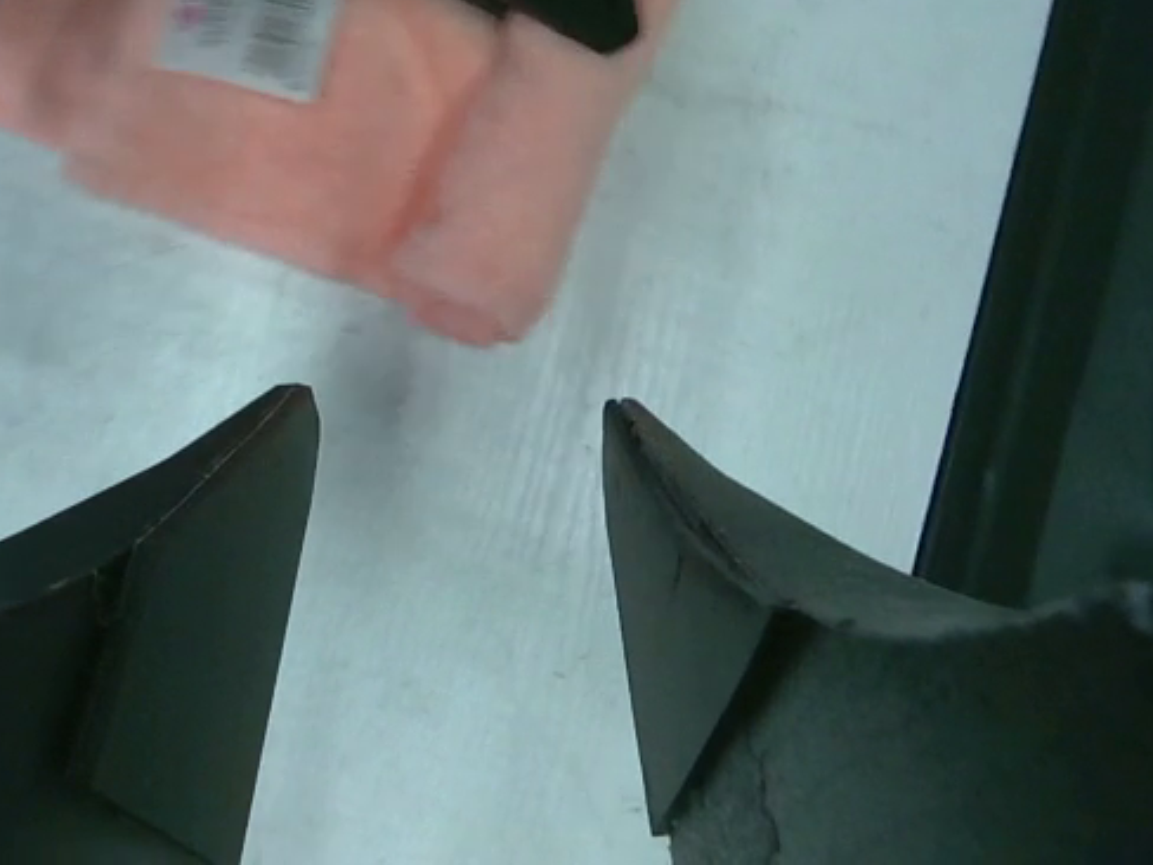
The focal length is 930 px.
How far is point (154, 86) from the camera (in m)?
0.220
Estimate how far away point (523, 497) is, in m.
0.267
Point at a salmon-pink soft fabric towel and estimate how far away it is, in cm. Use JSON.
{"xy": [268, 90], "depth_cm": 22.2}
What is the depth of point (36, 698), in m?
0.061
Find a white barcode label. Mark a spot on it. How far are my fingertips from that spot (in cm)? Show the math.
Where the fingertips would meet: pixel (455, 415), depth ≈ 14.9 cm
White barcode label: pixel (251, 27), depth ≈ 22.1 cm
Ahead = object depth - fingertip depth = 22.1 - 14.9 = 7.2 cm
Right of the fingertips ≈ -5.1 cm
Down from the fingertips ≈ -8.4 cm
Distance = √(ahead² + right² + down²) = √(7.2² + (-5.1)² + (-8.4)²) = 12.2 cm
